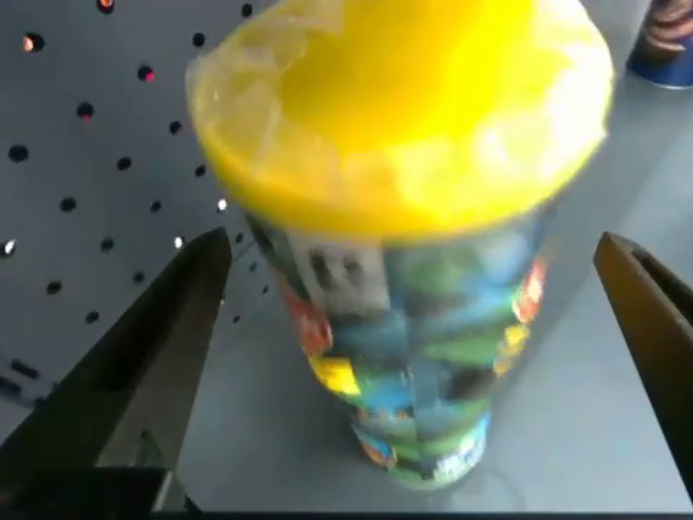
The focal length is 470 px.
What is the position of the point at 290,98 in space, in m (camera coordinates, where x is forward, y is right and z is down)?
(0.074, -0.008, -0.024)

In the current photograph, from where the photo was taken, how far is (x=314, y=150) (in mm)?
70

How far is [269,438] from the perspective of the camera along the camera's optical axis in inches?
10.20

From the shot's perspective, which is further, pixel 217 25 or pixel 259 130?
pixel 217 25

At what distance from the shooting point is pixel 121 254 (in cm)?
21.8

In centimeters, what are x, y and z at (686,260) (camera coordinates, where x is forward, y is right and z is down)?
(27.5, 20.8, 0.0)

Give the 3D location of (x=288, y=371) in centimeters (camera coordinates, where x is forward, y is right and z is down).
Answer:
(28.0, -3.4, 6.6)

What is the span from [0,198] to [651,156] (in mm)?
380

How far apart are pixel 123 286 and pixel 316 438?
0.405 feet

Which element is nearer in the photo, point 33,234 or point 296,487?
point 33,234

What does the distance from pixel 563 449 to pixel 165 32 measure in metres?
0.258

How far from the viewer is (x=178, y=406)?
9.3cm

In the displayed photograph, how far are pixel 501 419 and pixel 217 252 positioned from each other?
18.9 centimetres

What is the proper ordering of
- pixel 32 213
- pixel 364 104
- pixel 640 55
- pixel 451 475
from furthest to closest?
pixel 640 55
pixel 451 475
pixel 32 213
pixel 364 104

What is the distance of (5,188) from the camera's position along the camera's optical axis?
0.569 ft

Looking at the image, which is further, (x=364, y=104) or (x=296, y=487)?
(x=296, y=487)

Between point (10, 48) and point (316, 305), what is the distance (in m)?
0.138

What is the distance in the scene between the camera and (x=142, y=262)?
227 mm

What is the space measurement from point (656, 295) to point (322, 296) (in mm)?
69

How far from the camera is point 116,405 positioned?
7.5 cm

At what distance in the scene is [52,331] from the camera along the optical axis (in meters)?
0.210

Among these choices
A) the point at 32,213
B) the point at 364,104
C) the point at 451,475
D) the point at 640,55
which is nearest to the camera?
the point at 364,104

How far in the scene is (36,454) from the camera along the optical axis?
6.8 cm
